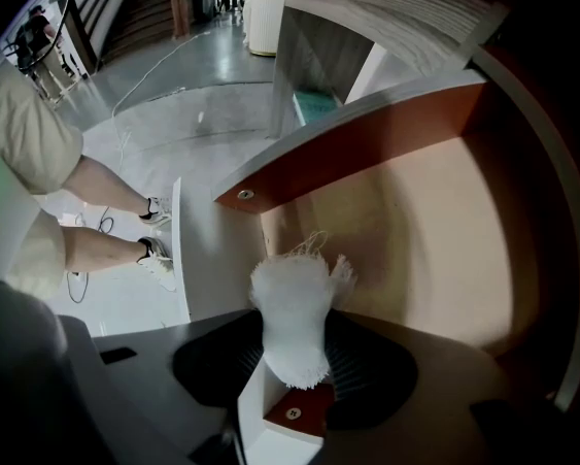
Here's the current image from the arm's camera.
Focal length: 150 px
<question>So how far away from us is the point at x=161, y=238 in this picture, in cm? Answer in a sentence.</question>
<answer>I'd say 54.5 cm.</answer>
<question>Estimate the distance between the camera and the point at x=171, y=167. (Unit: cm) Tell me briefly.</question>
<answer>64.1 cm, roughly.</answer>
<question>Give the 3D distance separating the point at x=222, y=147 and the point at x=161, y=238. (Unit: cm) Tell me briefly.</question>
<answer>roughly 52.0 cm</answer>
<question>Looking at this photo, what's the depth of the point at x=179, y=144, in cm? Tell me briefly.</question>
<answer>Close to 67.2 cm.</answer>
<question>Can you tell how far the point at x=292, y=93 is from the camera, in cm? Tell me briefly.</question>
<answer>Maybe 52.4 cm.</answer>
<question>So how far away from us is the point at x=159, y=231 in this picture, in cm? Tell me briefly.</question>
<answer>Depth: 54.3 cm.</answer>
